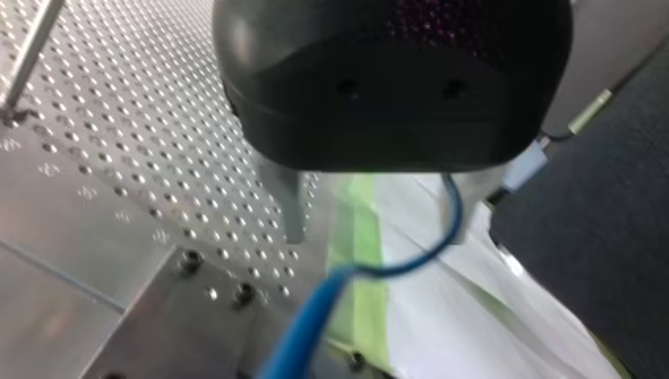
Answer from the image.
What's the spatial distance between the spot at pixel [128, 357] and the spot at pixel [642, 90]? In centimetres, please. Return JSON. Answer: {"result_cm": 83.1}
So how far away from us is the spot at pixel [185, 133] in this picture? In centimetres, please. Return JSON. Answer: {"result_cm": 34.0}
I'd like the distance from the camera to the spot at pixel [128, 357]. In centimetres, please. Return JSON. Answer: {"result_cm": 17.0}
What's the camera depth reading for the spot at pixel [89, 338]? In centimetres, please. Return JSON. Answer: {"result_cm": 17.2}
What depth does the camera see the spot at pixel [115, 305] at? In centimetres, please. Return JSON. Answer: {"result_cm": 19.0}
